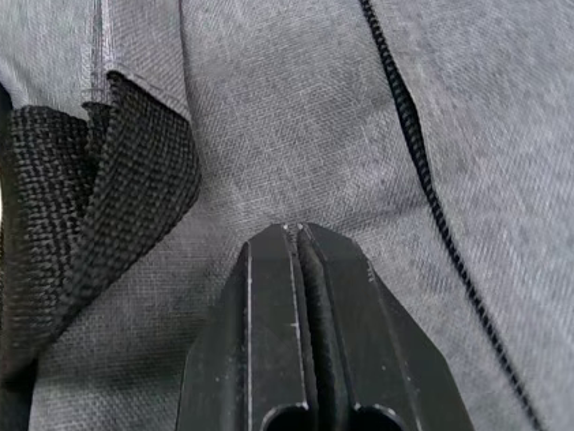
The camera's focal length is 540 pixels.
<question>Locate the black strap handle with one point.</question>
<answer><77, 203></answer>
